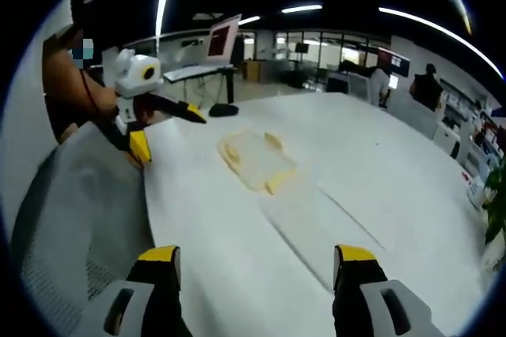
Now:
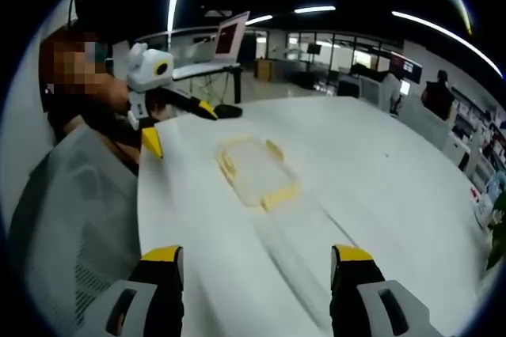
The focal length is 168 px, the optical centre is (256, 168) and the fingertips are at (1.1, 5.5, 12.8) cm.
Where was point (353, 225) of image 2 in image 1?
[352, 203]
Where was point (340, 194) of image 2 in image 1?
[337, 177]
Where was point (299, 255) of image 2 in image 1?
[304, 230]
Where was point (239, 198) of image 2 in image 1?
[244, 184]
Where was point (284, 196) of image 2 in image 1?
[286, 180]
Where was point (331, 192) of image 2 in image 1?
[328, 176]
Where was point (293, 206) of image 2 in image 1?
[295, 188]
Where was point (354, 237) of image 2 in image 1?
[354, 214]
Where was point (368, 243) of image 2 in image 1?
[368, 219]
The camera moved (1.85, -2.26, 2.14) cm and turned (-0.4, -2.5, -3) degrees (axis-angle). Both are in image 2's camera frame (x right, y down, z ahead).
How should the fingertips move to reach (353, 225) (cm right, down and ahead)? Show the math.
Match in image 1: (352, 203)
Lens distortion: too large to triangulate
Depth ≈ 21.6 cm
Right of the camera ≈ 15.0 cm
Down from the camera ≈ 8.8 cm
Offset = (right, down, depth) − fingertips = (15.0, 8.8, 21.6) − (1.1, 5.5, 12.8) = (13.9, 3.3, 8.8) cm
Would the fingertips close on that exact spot? no
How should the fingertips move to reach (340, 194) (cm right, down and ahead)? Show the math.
Match in image 1: (337, 177)
Lens distortion: too large to triangulate
Depth ≈ 26.6 cm
Right of the camera ≈ 14.9 cm
Down from the camera ≈ 4.6 cm
Offset = (right, down, depth) − fingertips = (14.9, 4.6, 26.6) − (1.1, 5.5, 12.8) = (13.8, -0.9, 13.8) cm
Would the fingertips close on that exact spot? no
